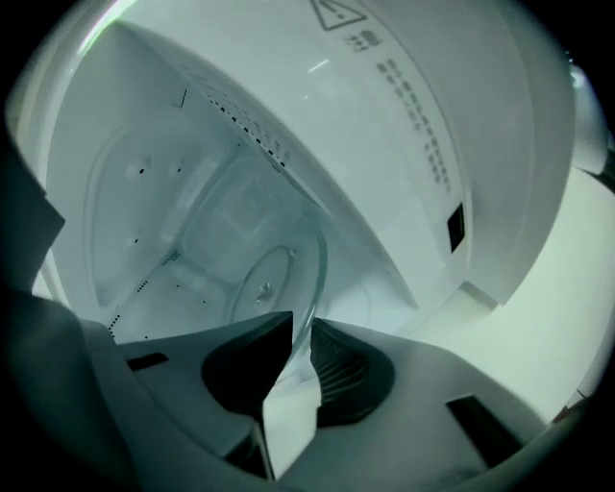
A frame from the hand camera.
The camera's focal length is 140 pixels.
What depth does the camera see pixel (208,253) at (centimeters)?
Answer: I'd estimate 27.9 centimeters.
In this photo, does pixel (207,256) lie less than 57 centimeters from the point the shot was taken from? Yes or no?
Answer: Yes
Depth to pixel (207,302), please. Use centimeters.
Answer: It's about 26.4 centimeters away.
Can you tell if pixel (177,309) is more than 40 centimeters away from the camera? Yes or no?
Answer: No
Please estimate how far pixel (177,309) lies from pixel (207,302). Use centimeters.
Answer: Somewhere around 6.9 centimeters.
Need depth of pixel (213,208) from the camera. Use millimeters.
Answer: I'd estimate 241 millimeters.
